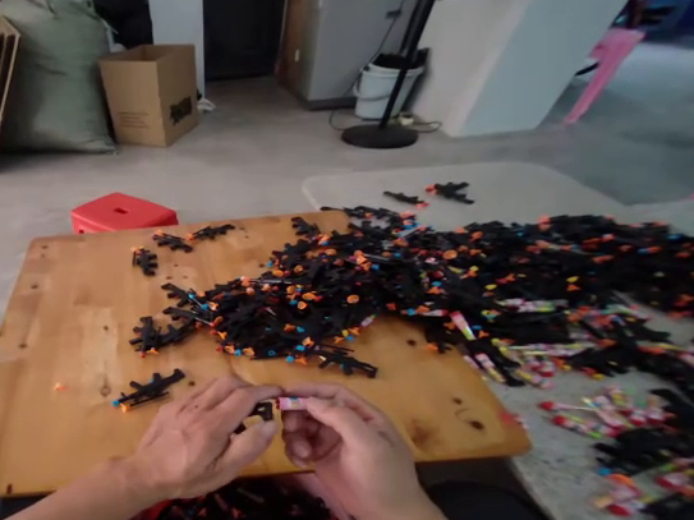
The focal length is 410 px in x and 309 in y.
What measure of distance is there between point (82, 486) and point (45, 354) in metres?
0.34

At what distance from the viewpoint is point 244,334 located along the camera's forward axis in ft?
1.86

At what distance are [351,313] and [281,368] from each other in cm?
14.3

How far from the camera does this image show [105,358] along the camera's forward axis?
1.612 ft

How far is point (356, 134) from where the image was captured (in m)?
2.97

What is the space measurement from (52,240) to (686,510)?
1060 millimetres

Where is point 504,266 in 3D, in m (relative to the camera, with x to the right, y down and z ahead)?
(0.213, 0.022, 0.740)

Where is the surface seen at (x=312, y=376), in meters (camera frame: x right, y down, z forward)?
(-0.037, 0.203, 0.545)

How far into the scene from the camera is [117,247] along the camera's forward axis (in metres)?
0.75

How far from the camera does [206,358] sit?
0.53 m

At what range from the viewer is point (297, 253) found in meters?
0.77

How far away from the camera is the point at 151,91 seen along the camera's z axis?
7.551ft

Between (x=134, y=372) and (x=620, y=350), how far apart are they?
26.84 inches

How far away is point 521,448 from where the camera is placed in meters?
0.52

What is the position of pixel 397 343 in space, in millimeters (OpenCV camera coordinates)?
(70, 159, 634)

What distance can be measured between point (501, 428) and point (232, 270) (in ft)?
1.58

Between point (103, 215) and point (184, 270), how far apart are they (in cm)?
64.5

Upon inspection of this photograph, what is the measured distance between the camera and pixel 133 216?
1.13 m
